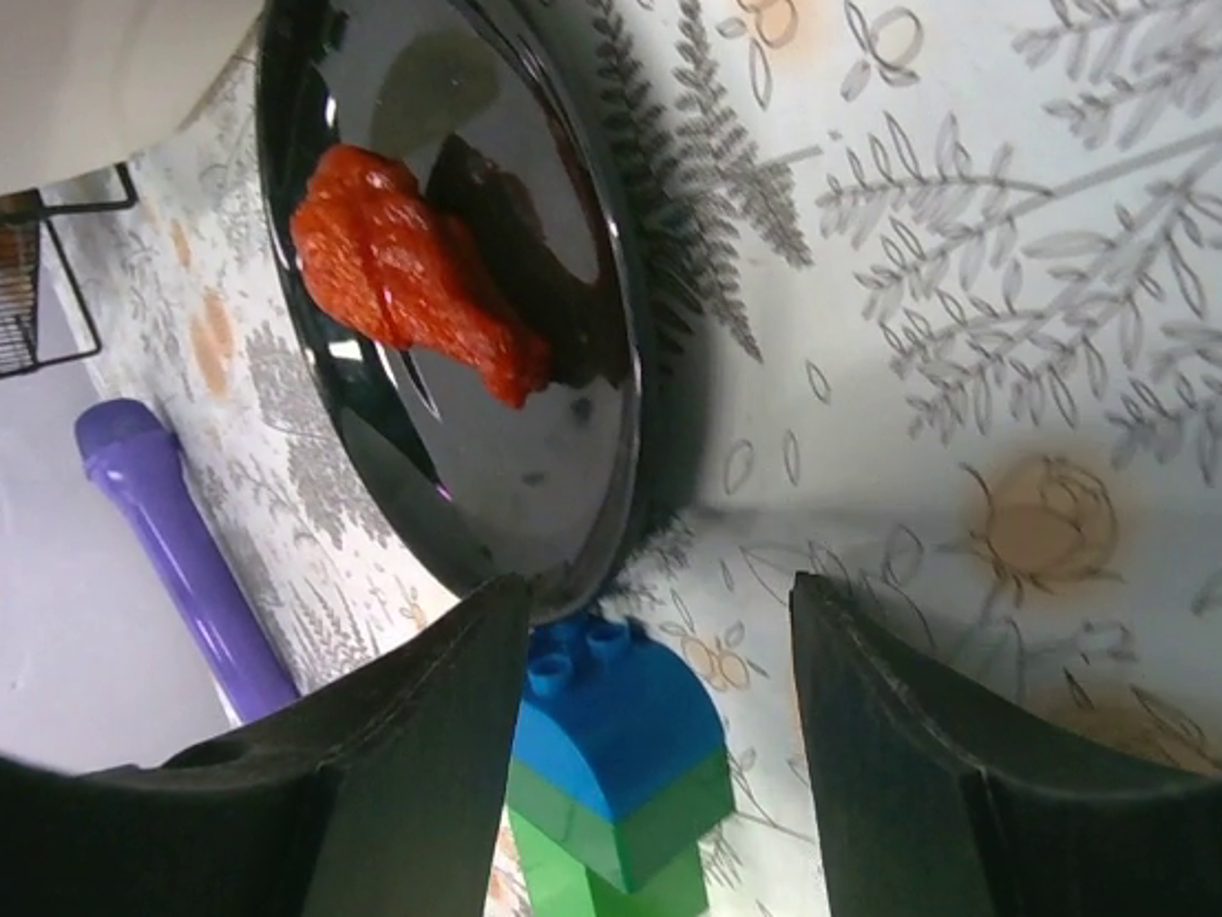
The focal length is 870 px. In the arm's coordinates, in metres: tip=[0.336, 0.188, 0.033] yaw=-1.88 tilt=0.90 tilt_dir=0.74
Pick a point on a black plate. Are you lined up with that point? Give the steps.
Black plate: at (398, 51)
Going straight down, the gripper lands at: (742, 549)
Gap right in the image ≈ -0.089 m
Gap up in the image ≈ 0.083 m
Image right, in the arm's axes = (cos(yaw), sin(yaw)) = (cos(-1.88), sin(-1.88)) = (-0.304, -0.953)
Image up, in the arm's axes = (-sin(yaw), cos(yaw)) = (0.953, -0.304)
Move = gap right · image right + gap up · image up = -0.089 · (-0.304, -0.953) + 0.083 · (0.953, -0.304) = (0.106, 0.060) m
Target = tip + move = (0.336, 0.188) + (0.106, 0.060) = (0.442, 0.248) m
Length of the move = √(0.106² + 0.060²) = 0.122 m
Lined up (within 0.02 m)? 0.122 ≥ 0.02, so no
